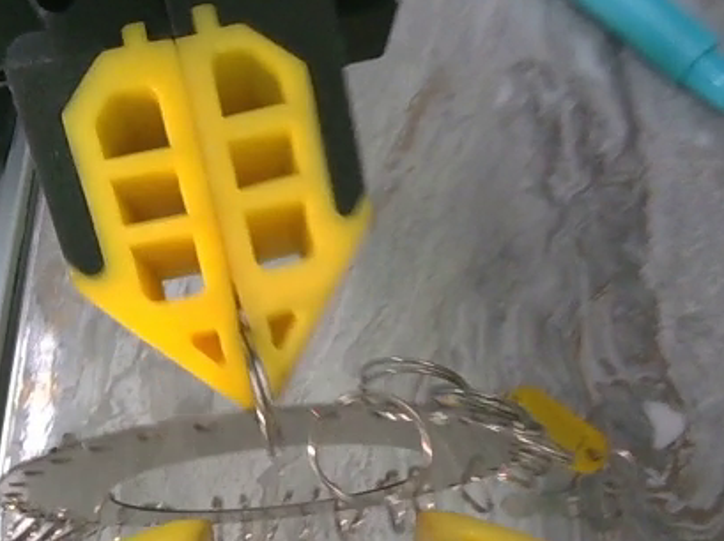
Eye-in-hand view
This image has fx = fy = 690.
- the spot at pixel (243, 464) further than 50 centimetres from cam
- no
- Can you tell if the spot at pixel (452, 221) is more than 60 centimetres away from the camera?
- no
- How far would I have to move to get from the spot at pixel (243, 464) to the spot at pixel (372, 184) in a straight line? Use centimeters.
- roughly 16.0 centimetres
